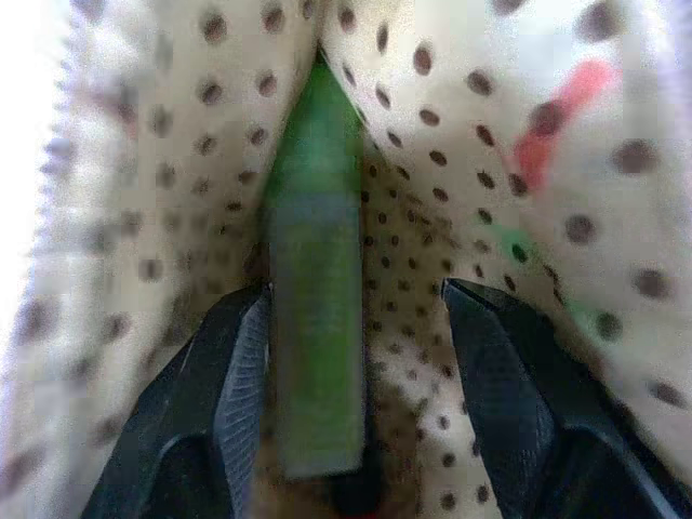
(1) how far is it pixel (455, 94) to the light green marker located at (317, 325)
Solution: approximately 0.060 m
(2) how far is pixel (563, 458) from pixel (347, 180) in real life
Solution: approximately 0.070 m
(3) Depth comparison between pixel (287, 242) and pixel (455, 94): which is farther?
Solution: pixel (287, 242)
